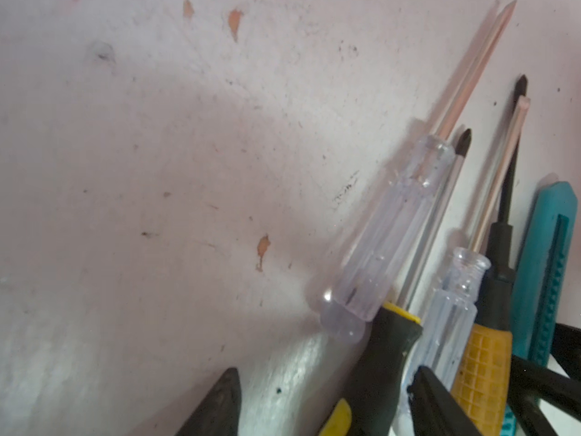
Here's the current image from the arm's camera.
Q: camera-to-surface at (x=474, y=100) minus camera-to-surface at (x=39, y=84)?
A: 4.6cm
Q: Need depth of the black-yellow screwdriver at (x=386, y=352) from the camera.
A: 10.6cm
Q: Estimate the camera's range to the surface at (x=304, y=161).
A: 10.2cm
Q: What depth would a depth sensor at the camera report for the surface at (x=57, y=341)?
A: 8.5cm
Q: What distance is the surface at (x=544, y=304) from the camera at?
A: 13.5cm
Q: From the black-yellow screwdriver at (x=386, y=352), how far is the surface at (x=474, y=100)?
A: 10.4cm
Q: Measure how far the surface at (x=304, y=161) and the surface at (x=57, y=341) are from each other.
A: 8.0cm
